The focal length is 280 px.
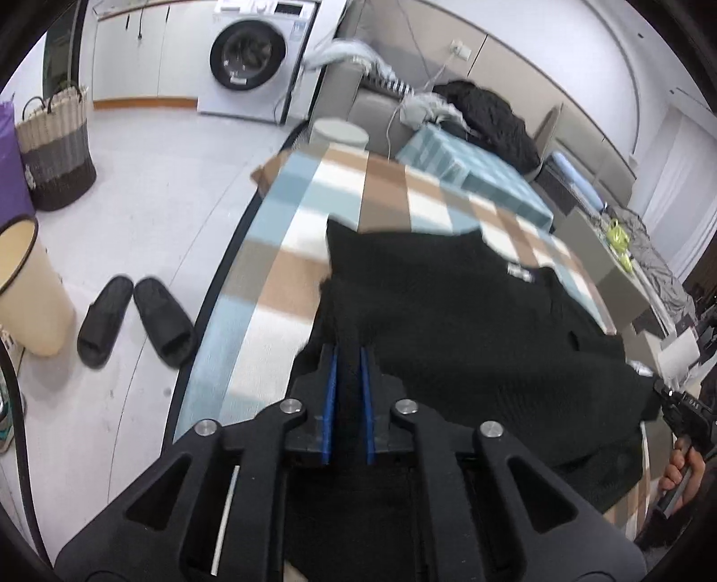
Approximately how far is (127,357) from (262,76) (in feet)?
5.862

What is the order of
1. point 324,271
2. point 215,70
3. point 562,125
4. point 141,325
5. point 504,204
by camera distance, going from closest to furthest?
point 324,271, point 141,325, point 504,204, point 215,70, point 562,125

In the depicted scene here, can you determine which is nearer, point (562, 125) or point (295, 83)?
point (295, 83)

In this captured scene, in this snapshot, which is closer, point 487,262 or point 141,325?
point 487,262

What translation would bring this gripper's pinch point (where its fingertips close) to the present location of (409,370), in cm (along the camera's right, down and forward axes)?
(4.4, 3.0, 6.4)

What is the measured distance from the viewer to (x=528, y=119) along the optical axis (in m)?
2.145

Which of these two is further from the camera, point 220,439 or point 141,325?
point 141,325

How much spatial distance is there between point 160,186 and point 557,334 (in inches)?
58.32

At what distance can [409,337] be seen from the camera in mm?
213

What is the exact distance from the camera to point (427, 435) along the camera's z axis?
0.212 ft

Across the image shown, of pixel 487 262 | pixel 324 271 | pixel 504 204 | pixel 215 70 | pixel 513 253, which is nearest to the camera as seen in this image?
pixel 324 271

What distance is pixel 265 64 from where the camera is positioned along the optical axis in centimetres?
135.5

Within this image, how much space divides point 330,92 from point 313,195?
1476 mm

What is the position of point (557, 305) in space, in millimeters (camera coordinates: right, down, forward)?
(348, 39, 368)

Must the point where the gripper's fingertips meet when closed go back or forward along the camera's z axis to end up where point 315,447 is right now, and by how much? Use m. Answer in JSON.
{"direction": "back", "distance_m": 0.067}

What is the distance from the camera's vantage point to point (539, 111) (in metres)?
2.053

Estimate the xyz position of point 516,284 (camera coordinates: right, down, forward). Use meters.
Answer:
(0.246, 0.004, 0.357)

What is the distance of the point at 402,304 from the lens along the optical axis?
23.9 cm

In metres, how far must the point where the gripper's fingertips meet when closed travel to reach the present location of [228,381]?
0.102

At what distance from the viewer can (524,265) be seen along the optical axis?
42.4 cm

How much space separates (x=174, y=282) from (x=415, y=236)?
777 mm

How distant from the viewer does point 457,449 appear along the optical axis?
63 mm

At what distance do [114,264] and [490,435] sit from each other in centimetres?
108.6

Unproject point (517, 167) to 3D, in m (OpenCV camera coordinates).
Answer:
(1.183, -0.808, 1.573)

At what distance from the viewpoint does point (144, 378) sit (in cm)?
54.6

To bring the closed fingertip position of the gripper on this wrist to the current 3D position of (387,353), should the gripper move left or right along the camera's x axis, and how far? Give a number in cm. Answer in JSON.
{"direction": "right", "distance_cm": 2.8}

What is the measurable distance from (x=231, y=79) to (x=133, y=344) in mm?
1768
